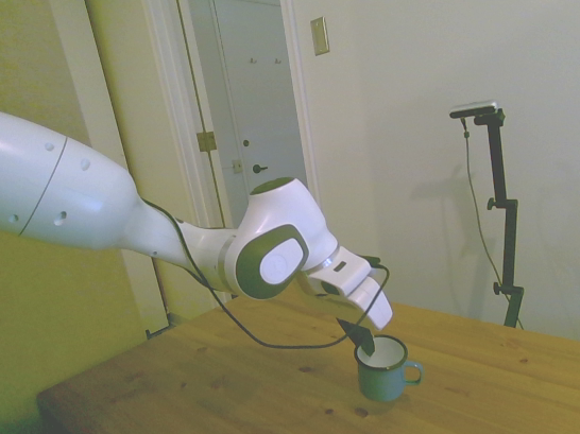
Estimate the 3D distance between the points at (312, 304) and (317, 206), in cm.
20.4
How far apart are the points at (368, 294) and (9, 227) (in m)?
0.420
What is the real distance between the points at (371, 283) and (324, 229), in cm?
10.5
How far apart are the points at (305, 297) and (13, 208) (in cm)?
45.4
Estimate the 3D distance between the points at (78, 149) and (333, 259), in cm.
34.8
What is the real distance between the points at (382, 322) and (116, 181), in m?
0.392
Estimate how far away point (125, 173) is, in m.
0.452
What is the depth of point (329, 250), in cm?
62.5
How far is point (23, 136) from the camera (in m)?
0.380
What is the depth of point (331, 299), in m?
0.679
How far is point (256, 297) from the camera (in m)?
0.555
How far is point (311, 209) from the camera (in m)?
0.603
